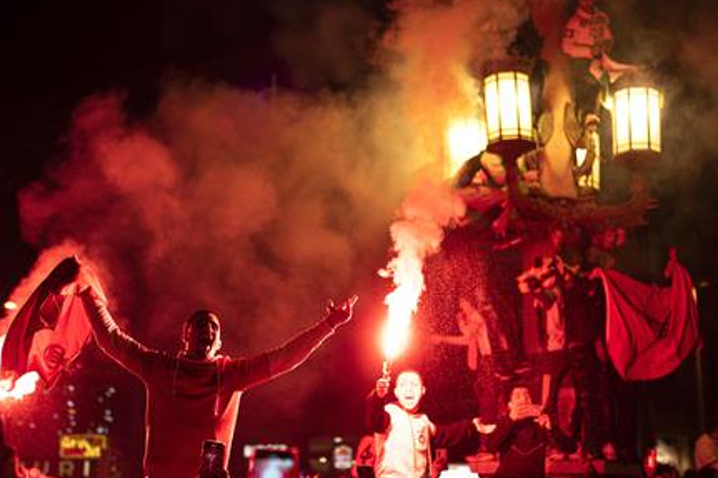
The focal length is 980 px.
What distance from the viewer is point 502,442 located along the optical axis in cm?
1012

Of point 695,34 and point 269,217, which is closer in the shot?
point 695,34

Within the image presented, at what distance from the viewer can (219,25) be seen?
3098 centimetres

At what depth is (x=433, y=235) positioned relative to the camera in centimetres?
1059

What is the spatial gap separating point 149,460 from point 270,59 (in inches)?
1004

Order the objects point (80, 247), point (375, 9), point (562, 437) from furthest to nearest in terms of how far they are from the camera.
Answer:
1. point (375, 9)
2. point (80, 247)
3. point (562, 437)

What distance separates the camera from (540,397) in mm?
10121

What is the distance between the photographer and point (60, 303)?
20.1ft

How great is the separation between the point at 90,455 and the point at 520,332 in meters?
18.9

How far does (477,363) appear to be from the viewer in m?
10.9

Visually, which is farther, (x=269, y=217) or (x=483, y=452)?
(x=269, y=217)

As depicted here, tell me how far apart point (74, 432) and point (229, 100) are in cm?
1444

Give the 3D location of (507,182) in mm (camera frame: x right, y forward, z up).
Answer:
(1441, 9625, 553)

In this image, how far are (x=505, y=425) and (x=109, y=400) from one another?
76.8 feet

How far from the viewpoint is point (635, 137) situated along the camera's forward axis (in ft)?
31.6

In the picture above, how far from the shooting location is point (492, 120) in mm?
9294

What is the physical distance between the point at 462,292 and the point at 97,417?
22.2 m

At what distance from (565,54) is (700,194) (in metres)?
4.91

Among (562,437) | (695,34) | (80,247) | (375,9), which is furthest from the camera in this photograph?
(375,9)

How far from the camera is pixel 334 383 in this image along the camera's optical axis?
87.6ft

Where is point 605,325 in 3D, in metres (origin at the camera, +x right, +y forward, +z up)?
(2.50, 10.12, -0.88)

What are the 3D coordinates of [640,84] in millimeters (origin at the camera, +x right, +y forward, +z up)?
(2738, 9651, 1510)

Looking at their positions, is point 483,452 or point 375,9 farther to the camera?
point 375,9
